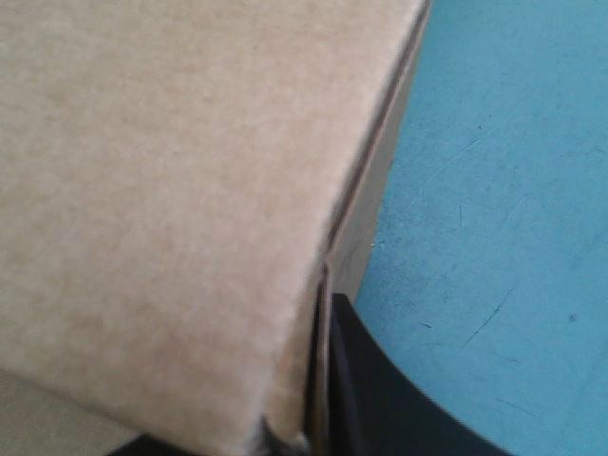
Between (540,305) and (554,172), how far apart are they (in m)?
0.075

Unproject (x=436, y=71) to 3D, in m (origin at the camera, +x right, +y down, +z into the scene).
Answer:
(0.082, -0.083, 0.291)

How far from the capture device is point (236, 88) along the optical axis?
0.393 feet

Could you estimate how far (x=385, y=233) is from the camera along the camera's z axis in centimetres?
26.5

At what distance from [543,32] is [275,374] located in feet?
0.958

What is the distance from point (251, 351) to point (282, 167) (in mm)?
42

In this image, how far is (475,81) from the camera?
28.6 cm

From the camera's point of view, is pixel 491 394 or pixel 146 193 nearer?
pixel 146 193

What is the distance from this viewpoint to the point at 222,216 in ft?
0.342

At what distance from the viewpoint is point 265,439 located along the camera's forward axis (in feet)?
0.210

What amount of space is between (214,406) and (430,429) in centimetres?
3.2

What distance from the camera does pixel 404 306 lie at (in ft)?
0.831

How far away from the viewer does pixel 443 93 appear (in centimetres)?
28.6

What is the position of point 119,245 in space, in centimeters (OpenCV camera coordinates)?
(-3.9, 0.8, 10.1)

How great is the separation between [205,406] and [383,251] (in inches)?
7.91

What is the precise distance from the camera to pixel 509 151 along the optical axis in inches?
10.71

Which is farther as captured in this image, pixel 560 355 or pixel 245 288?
pixel 560 355

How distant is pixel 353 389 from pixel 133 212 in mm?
60

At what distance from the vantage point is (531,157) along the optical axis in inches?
10.61

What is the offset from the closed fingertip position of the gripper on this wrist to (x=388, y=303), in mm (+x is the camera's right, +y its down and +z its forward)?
(45, 21, 132)

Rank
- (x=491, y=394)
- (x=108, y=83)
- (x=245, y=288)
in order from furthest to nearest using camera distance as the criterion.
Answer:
(x=491, y=394)
(x=108, y=83)
(x=245, y=288)

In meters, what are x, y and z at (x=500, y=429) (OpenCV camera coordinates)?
(0.097, 0.110, 0.233)

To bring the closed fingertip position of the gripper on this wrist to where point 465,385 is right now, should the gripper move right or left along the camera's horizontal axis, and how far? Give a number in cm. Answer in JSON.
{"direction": "right", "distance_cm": 8.1}

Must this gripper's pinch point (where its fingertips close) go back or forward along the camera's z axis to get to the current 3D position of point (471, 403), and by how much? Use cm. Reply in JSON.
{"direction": "forward", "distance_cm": 11.5}

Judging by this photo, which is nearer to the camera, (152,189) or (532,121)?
(152,189)

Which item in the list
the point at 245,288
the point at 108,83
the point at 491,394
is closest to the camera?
the point at 245,288

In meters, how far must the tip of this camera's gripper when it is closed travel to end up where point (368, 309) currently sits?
0.139
